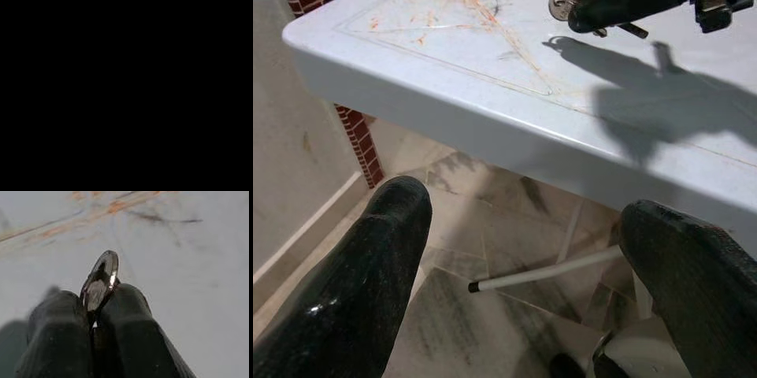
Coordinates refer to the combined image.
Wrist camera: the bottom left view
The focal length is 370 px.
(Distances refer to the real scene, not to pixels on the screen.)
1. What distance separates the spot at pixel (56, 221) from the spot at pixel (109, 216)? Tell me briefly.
Best guess: 0.024 metres.
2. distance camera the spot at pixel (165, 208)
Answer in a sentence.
The spot at pixel (165, 208) sits about 0.168 metres away.
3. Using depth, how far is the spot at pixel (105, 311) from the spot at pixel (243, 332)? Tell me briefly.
Just about 0.089 metres.
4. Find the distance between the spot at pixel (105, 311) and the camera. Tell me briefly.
Approximately 0.095 metres.
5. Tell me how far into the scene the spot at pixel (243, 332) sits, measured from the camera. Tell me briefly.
Somewhere near 0.164 metres.
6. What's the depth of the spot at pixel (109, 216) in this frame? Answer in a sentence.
Its depth is about 0.150 metres.
